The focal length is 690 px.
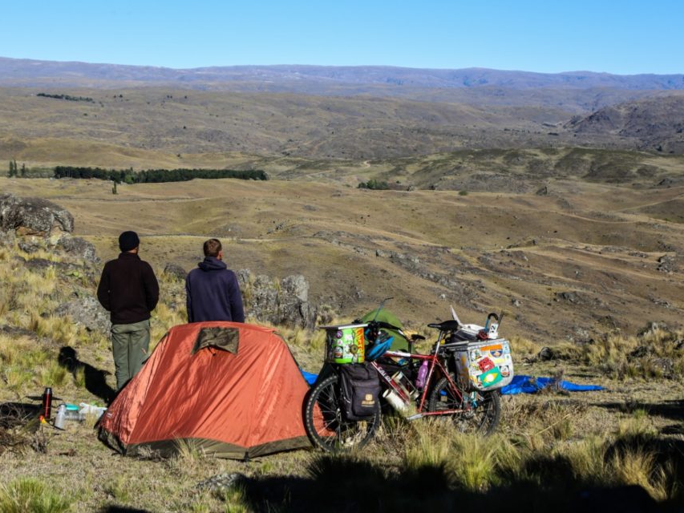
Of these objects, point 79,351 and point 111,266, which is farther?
point 79,351

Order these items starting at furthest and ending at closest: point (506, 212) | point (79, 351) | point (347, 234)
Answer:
point (506, 212) > point (347, 234) > point (79, 351)

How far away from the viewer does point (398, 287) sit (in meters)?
28.8

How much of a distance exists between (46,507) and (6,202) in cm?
1749

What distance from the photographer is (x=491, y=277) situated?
34.9 m

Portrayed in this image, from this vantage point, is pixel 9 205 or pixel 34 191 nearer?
pixel 9 205

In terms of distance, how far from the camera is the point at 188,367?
24.4 feet

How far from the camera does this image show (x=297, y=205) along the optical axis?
54875 millimetres

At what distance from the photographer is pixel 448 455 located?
19.7 feet

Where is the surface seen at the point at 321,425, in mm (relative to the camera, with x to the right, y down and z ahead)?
(-207, 1748, 7186)

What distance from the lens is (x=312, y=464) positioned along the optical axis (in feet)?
20.0

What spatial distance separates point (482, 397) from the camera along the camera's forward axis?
25.1 ft

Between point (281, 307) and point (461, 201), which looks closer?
point (281, 307)

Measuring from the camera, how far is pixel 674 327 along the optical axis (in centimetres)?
2670

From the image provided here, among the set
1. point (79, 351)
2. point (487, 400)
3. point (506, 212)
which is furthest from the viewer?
point (506, 212)

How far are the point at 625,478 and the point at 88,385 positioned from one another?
7.62 metres

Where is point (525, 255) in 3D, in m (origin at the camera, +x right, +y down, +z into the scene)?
(10.85, -0.07, 40.73)

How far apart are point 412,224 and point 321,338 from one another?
4015 centimetres

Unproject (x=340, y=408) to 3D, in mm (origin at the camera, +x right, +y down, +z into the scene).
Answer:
(-16, 1530, 6983)

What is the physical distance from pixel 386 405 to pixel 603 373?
20.8 feet

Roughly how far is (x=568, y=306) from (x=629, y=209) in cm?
4231

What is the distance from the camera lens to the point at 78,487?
224 inches

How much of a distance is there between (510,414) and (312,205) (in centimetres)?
4856
